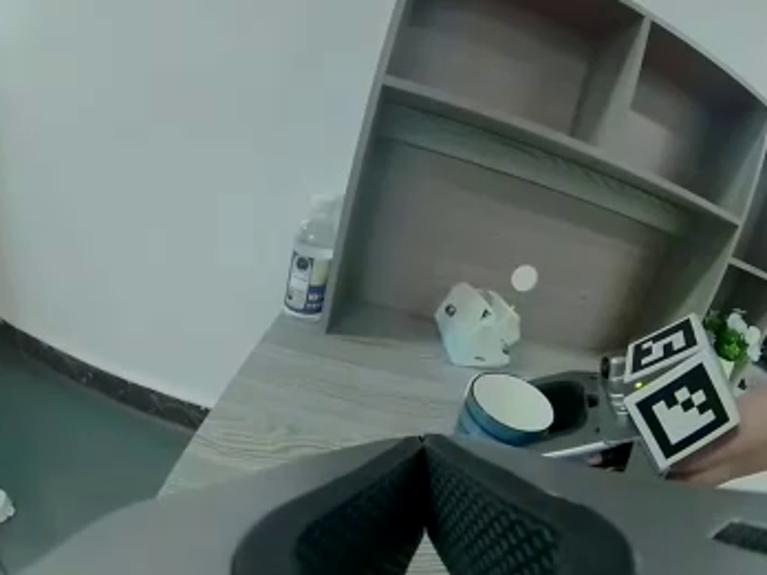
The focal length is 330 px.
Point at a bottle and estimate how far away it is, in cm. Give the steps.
Location: (311, 269)
Endpoints: (302, 318), (320, 200)
Apparent span = sqrt((320 - 302)**2 + (318 - 200)**2) = 119 px
Physical span ~ 16.9 cm
Distance = focal length * physical span / apparent span = 330 * 16.9 / 119 = 46.9 cm
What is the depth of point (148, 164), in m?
0.489
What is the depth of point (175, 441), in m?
0.636
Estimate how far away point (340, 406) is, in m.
0.331
